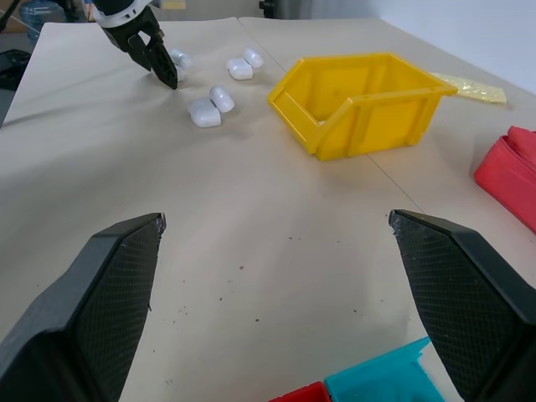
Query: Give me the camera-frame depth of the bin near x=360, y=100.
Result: Roughly 337 mm.
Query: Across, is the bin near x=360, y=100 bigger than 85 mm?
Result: Yes.
